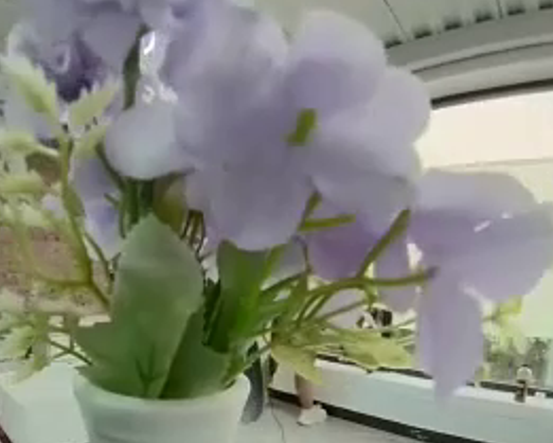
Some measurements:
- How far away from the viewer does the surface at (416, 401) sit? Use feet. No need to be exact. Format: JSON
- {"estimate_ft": 7}
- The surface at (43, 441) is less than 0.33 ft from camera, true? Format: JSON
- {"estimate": false}
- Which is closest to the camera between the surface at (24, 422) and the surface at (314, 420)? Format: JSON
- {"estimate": "surface at (24, 422)"}
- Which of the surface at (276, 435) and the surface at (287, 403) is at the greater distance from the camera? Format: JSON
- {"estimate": "surface at (287, 403)"}
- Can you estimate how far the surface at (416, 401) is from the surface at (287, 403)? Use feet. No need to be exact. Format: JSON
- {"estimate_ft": 4}
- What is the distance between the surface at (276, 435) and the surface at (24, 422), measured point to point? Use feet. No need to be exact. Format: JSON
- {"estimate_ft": 7}
